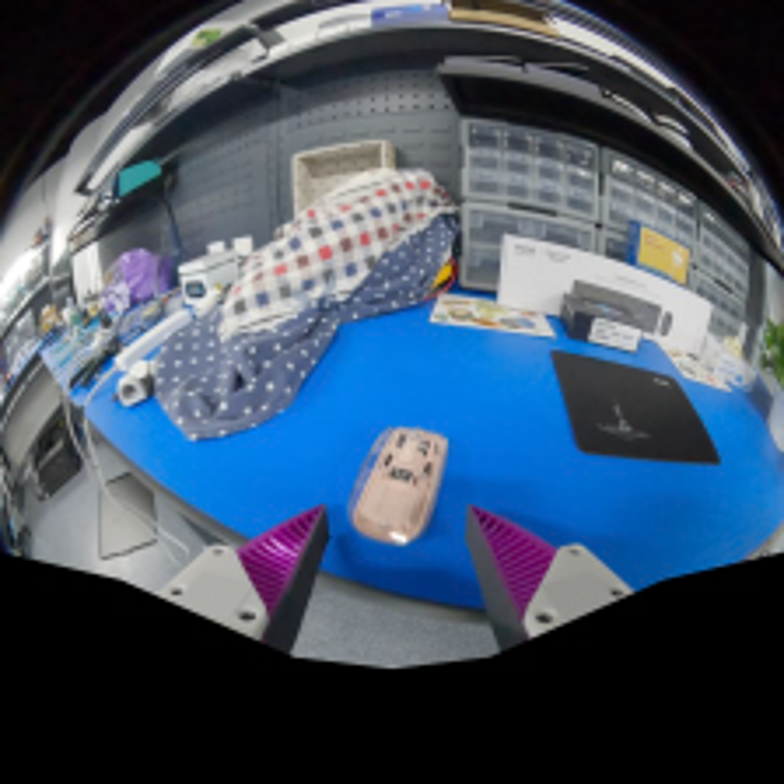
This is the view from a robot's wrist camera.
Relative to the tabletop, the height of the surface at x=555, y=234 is 0.160 m.
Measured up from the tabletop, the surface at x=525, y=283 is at 0.059 m.
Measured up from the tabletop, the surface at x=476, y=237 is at 0.126 m.
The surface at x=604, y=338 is 0.016 m above the tabletop.
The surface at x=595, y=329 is 0.028 m above the tabletop.
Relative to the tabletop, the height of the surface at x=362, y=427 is 0.000 m.
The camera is 0.198 m above the tabletop.
